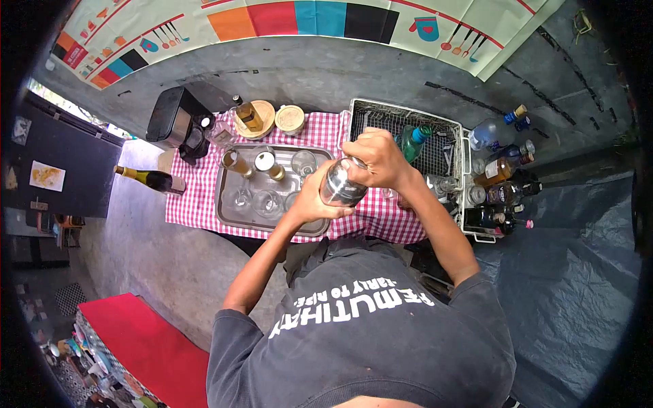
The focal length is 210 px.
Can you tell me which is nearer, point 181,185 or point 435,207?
point 435,207

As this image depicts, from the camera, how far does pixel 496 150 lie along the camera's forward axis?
55.9 centimetres

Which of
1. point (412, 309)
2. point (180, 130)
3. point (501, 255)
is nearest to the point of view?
point (412, 309)

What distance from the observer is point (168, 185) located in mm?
609

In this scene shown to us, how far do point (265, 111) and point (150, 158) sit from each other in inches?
61.68

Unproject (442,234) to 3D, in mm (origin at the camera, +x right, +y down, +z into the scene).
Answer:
(200, 51, 325)

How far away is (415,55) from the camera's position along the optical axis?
386 millimetres

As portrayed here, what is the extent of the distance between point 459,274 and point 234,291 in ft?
1.435

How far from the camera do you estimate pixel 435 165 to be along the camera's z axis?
671 mm

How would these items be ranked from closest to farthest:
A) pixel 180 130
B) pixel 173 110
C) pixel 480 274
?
pixel 480 274 → pixel 173 110 → pixel 180 130

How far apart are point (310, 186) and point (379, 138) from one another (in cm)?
14.8

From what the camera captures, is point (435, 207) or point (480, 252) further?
point (480, 252)

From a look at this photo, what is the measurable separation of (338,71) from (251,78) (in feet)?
0.933

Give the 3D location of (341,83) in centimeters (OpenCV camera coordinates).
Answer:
(4.2, -37.4, 56.6)

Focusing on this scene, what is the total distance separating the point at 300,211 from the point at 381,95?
1.562 ft

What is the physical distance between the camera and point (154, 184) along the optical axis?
56.9 centimetres

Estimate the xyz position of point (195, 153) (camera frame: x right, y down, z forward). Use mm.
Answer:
(-519, -201, 690)

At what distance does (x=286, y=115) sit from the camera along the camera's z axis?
0.659 metres

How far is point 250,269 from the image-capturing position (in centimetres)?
36.5

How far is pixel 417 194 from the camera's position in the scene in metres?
0.316

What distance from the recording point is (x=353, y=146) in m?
0.294

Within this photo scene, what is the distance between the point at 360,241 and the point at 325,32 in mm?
508
